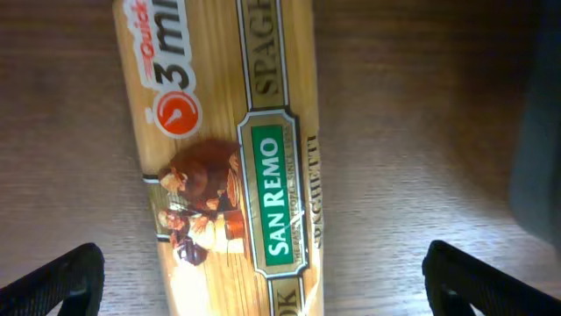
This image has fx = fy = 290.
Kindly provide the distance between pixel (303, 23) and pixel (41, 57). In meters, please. 0.132 m
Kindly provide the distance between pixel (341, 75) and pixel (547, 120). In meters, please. 0.117 m
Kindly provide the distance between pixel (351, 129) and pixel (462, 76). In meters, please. 0.064 m
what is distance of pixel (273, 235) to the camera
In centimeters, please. 13.1 cm
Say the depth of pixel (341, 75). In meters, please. 0.147 m
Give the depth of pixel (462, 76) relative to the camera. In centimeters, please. 14.9 cm
